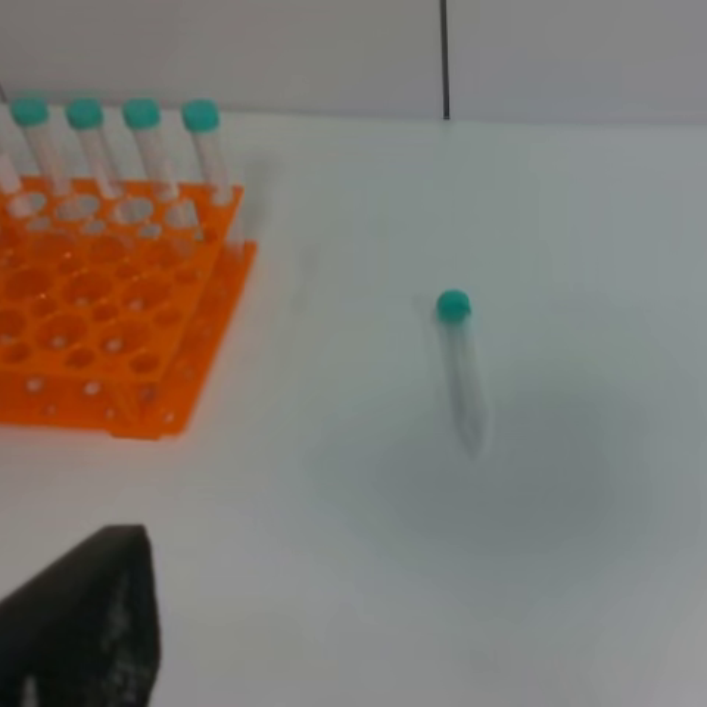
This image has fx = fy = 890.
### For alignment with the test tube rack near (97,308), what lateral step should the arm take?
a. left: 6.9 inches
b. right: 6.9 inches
a

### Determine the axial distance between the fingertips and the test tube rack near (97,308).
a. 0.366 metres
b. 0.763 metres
a

